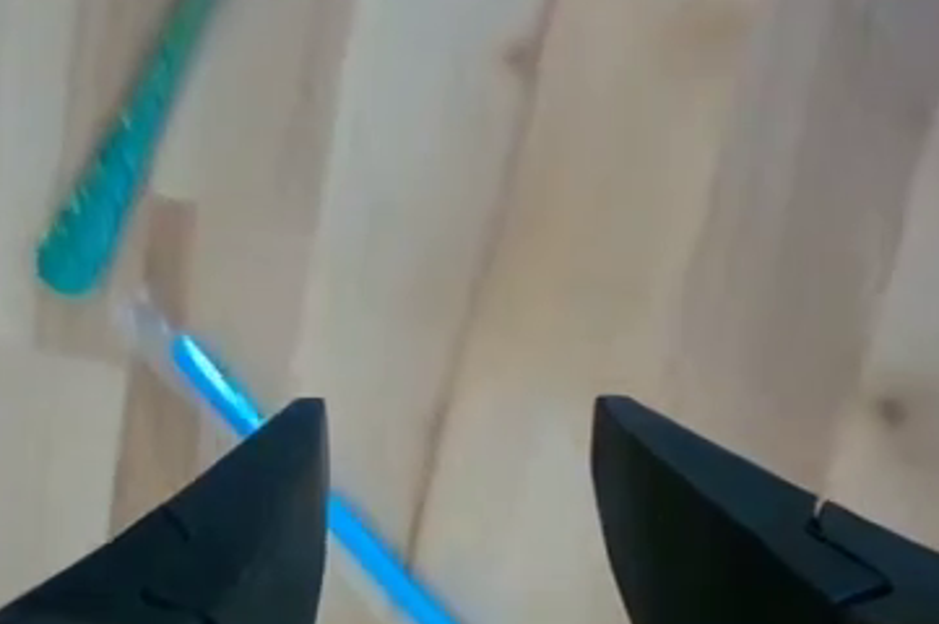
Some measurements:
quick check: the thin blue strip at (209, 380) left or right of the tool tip Left
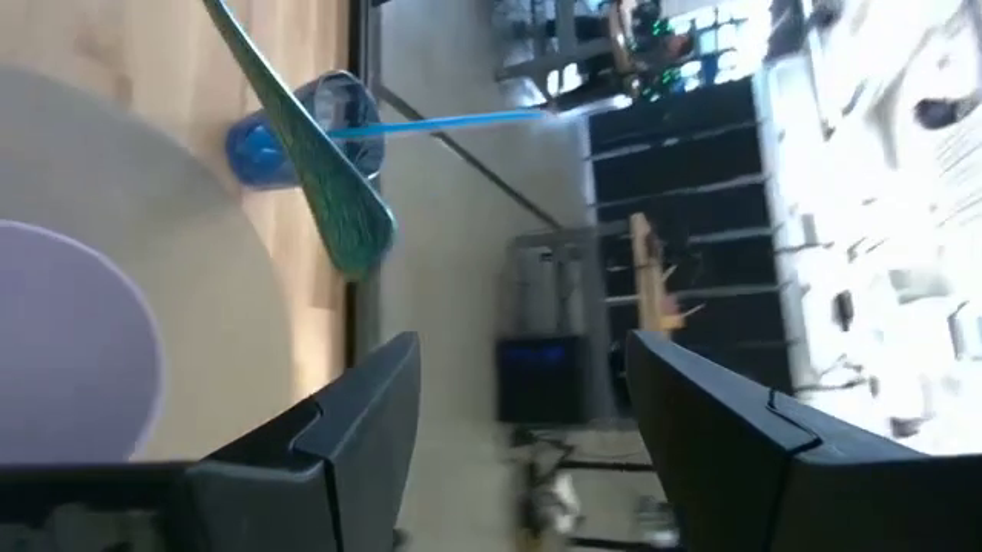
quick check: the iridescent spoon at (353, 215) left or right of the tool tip Left
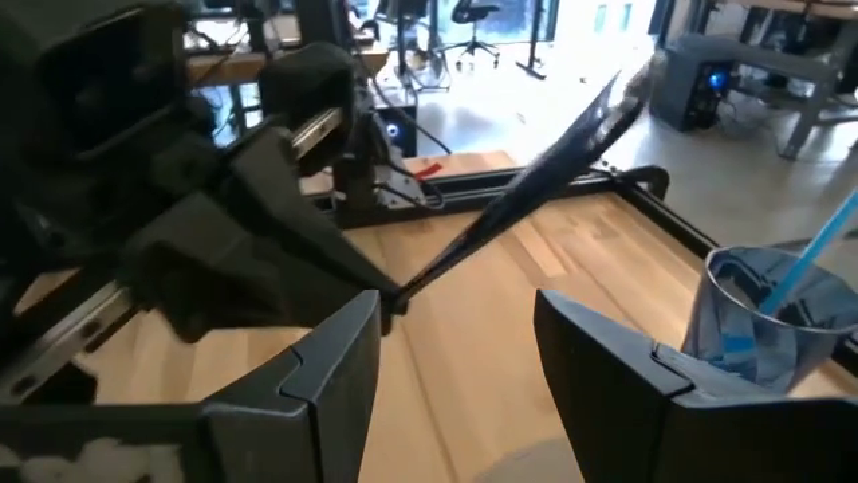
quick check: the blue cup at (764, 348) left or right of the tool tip Right
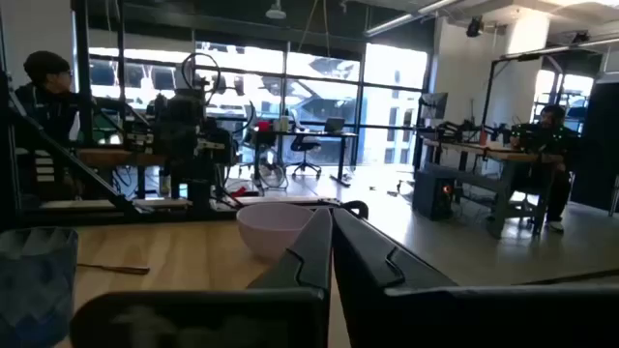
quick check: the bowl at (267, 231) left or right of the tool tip Left
